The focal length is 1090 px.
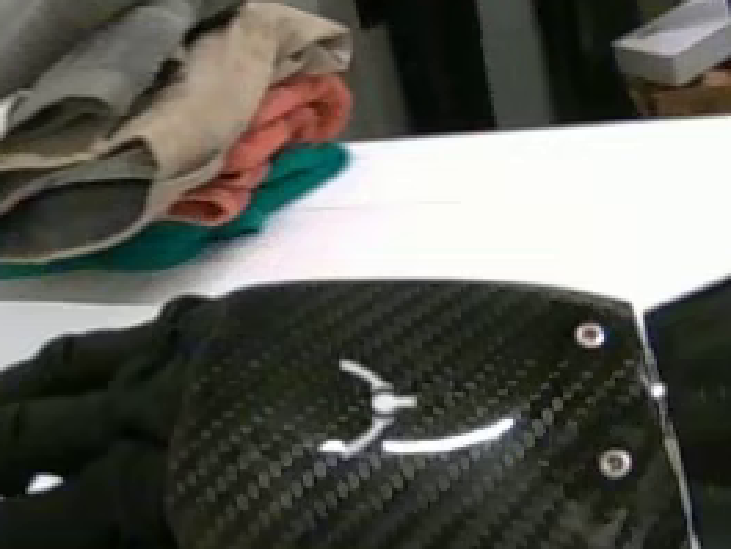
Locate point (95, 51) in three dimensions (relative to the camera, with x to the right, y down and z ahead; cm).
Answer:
(-15.0, -12.3, 58.1)

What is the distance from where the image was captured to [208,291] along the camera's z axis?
24.98 inches

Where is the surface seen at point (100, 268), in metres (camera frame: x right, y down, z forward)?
(-0.174, -0.004, 0.701)

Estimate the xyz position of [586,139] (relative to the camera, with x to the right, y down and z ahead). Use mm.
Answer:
(147, -92, 733)

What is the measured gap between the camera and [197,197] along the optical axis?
24.69 inches

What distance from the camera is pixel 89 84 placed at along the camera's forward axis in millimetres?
567

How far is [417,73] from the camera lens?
2.087 m

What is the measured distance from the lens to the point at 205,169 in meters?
0.605

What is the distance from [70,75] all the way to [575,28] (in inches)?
61.89

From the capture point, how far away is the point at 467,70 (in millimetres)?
2079

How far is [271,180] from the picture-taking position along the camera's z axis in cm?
72.8

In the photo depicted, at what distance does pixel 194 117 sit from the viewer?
1.959 feet

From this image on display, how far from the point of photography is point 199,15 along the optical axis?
0.643 metres
